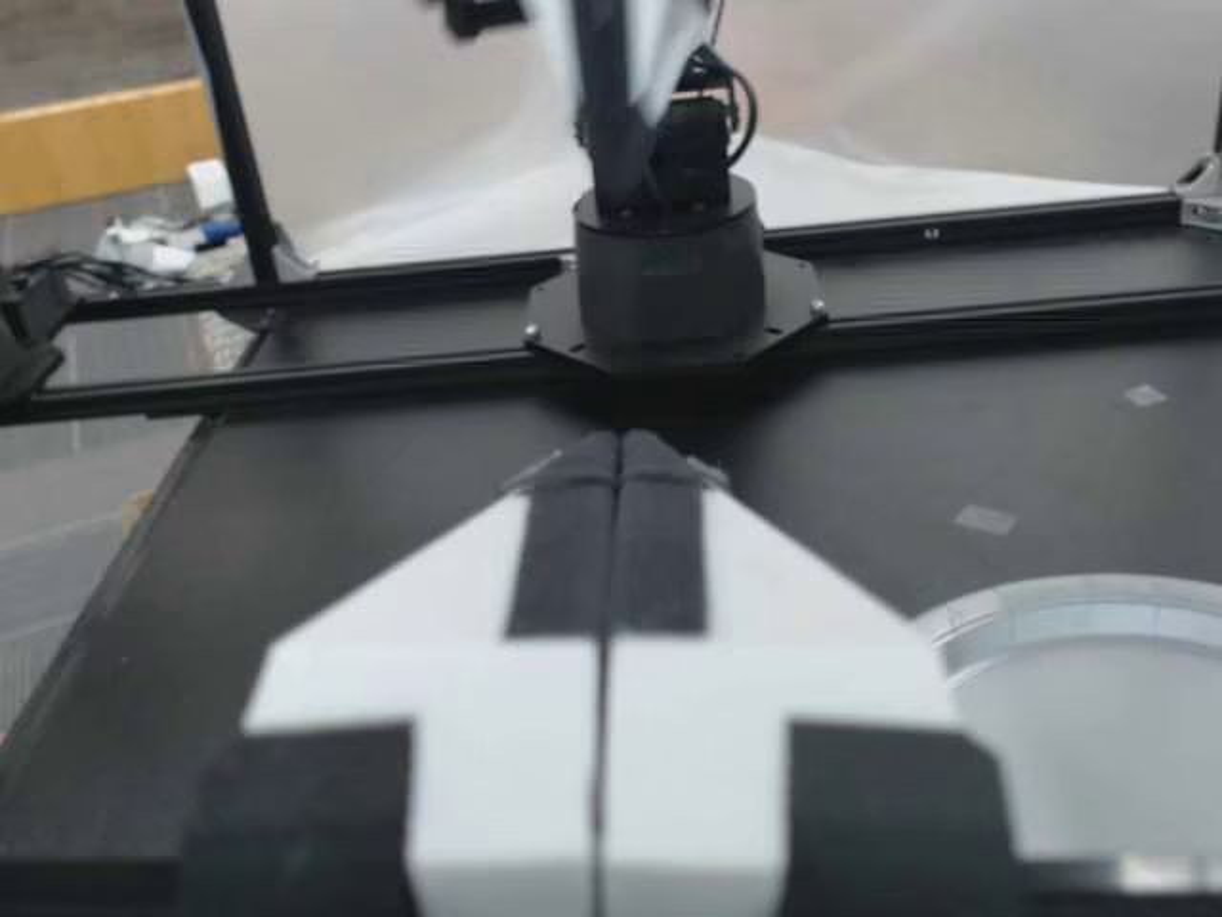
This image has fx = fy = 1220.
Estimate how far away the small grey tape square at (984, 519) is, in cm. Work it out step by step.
True size ≈ 2.9 cm
Endpoints: (958, 513), (1014, 527)
Size in pixels = √((1014 - 958)² + (527 - 513)²) = 58 px
Distance = focal length · true size / size in pixels = 1220 · 2.9 / 58 = 61.0 cm
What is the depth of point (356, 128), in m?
1.067
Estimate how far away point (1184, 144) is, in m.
1.001
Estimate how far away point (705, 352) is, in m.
0.787
